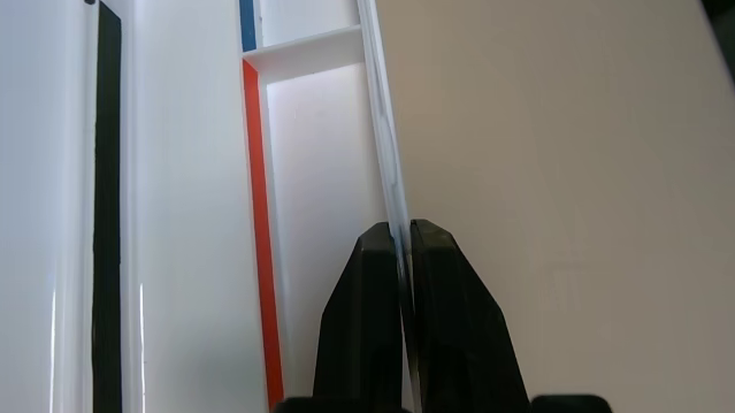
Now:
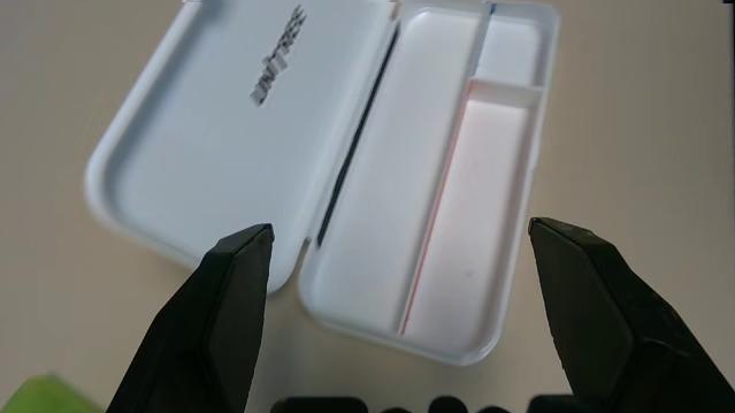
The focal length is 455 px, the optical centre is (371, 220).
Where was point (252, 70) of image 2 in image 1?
out of view
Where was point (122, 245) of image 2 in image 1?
out of view
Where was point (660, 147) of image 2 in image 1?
[624, 97]
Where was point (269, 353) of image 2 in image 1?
out of view
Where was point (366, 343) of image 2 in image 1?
out of view
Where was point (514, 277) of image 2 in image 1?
hidden
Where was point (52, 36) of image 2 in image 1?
out of view
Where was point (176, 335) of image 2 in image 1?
on the gripper
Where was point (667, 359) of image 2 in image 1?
on the gripper
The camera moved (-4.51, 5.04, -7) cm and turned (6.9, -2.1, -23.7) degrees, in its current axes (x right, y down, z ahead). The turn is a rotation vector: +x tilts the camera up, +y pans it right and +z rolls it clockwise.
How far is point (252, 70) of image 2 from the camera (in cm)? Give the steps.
Same point in image 1: out of view, so can't triangulate
Depth by eye ≈ 18.1 cm
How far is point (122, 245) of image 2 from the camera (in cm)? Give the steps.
Same point in image 1: out of view, so can't triangulate
Depth by eye ≈ 21.5 cm
